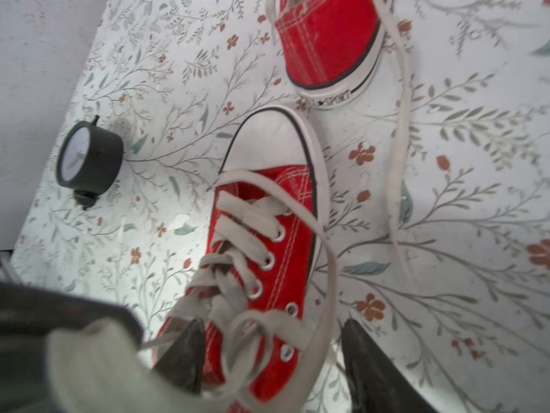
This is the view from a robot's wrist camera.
Operator: In the camera image, the shoe at (245, 290) is absent from which side of the small black round clock at (89, 159): left or right?
Robot: Left.
Operator: Cutting a strip off one side of this photo to lose the small black round clock at (89, 159) but keep the shoe at (245, 290), which side should I cut, left or right?
Robot: Left.
Operator: If the shoe at (245, 290) were picked up and set down right beside the small black round clock at (89, 159), would it have moved mostly away from the camera or toward the camera?
Robot: Away from the camera.
